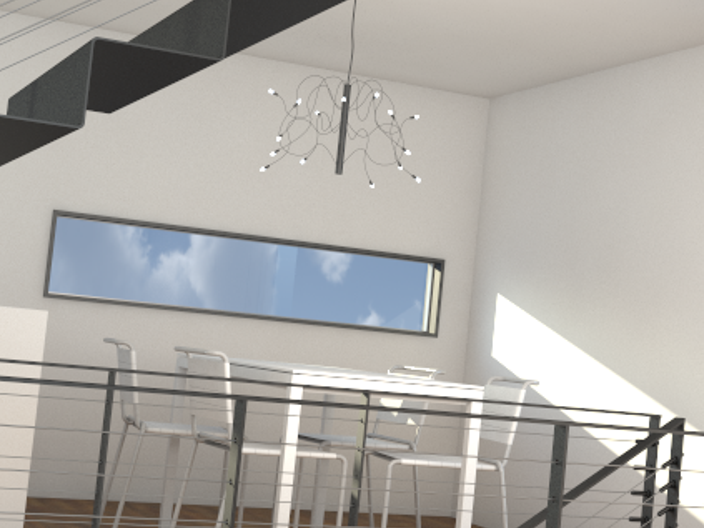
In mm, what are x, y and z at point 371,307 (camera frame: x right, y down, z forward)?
(105, 222, 7609)

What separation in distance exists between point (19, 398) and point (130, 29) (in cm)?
244

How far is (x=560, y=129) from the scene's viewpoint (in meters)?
7.05

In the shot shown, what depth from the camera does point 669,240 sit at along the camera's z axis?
608 cm

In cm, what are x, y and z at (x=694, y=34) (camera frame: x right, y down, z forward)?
(138, -92, 584)

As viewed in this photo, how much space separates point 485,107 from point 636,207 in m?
1.63

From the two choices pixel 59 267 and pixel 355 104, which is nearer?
pixel 59 267

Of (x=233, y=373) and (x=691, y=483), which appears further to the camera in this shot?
(x=691, y=483)

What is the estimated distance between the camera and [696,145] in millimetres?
5980

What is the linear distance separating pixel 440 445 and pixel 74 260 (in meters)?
2.10

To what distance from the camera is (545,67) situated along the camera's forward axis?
681 centimetres

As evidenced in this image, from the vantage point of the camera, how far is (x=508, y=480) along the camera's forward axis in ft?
23.4

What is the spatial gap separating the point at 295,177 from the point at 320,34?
98 centimetres

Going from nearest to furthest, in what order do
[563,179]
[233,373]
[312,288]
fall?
[233,373] → [563,179] → [312,288]

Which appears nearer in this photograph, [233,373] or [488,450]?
[233,373]

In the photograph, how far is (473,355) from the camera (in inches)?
300

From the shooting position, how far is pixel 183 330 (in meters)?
7.14

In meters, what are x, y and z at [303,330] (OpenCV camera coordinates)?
(-0.24, 0.33, 7.37)

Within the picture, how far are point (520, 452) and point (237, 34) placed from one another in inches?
162

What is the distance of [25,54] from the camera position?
6885 millimetres

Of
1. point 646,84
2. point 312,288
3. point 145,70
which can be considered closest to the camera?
point 145,70

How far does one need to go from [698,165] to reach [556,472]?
10.6ft

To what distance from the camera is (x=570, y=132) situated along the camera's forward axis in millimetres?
6955
